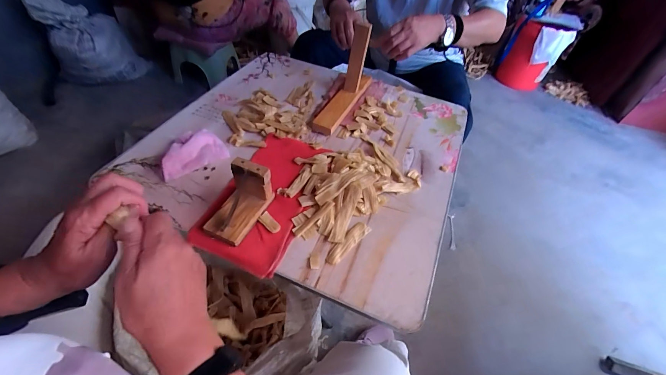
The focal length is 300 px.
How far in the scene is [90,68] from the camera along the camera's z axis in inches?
52.15

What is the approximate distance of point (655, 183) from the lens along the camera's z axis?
55.13 inches

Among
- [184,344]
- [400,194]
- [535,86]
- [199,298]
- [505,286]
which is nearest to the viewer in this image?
[184,344]

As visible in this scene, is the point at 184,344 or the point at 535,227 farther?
the point at 535,227

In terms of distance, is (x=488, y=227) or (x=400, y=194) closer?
(x=400, y=194)

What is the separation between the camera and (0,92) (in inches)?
43.86

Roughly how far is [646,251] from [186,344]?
155.6cm

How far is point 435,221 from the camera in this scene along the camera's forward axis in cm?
52.6

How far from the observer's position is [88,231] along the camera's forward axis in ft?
0.92

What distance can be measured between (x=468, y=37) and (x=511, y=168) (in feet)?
2.45

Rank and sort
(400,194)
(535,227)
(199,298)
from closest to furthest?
(199,298)
(400,194)
(535,227)

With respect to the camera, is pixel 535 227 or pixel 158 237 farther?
pixel 535 227

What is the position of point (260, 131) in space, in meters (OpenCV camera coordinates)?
(-0.153, -0.118, 0.632)

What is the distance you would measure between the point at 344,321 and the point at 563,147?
4.762 ft

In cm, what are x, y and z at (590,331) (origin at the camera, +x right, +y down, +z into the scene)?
(77.3, 43.1, 89.8)

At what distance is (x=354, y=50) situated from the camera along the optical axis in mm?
692

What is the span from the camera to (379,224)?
511 millimetres

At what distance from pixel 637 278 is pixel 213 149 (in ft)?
4.63

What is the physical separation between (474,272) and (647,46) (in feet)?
5.59

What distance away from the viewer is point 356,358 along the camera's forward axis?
0.41 metres

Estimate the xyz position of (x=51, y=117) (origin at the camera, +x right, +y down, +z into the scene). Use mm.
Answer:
(-1204, -299, 1283)

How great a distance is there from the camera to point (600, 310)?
37.09 inches

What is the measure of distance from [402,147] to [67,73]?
154.4 cm
